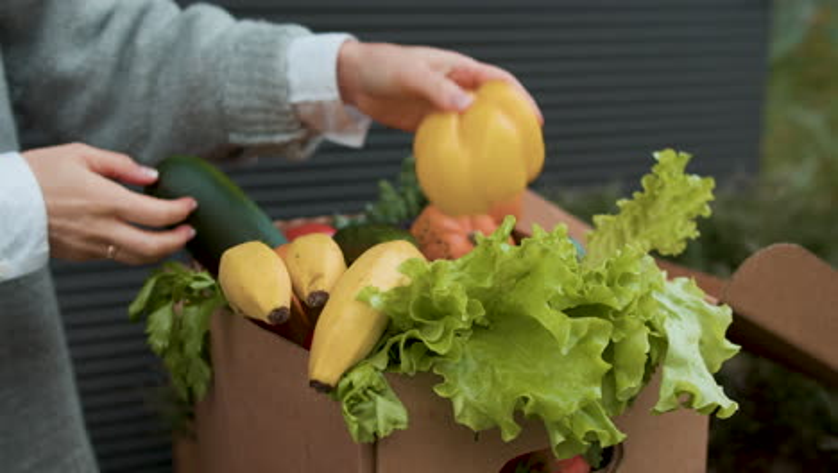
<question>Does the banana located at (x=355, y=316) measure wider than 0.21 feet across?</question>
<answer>no</answer>
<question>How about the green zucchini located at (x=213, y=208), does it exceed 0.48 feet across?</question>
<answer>no</answer>
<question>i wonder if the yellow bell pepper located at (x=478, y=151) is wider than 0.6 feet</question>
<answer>no</answer>
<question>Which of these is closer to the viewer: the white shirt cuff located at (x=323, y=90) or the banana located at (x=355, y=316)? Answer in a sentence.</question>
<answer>Comparing the white shirt cuff located at (x=323, y=90) with the banana located at (x=355, y=316), the nearer to the camera is the banana.</answer>
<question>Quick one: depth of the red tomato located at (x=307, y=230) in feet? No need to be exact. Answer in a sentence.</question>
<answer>The scene depth at the red tomato located at (x=307, y=230) is 4 feet.</answer>
